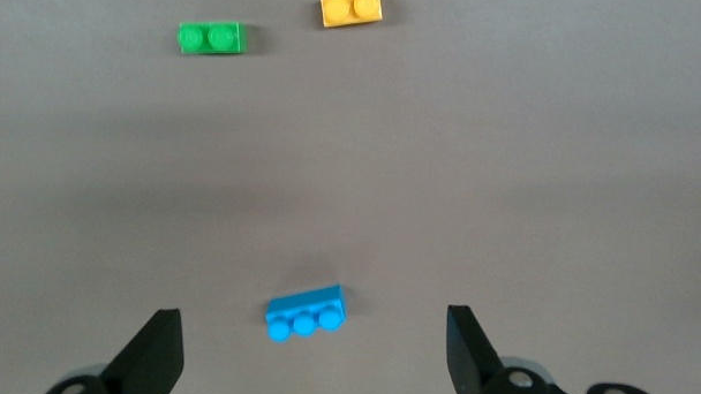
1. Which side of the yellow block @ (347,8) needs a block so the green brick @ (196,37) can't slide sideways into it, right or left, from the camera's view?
Left
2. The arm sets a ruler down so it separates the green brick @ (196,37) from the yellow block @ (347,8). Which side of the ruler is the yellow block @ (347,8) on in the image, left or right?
Right
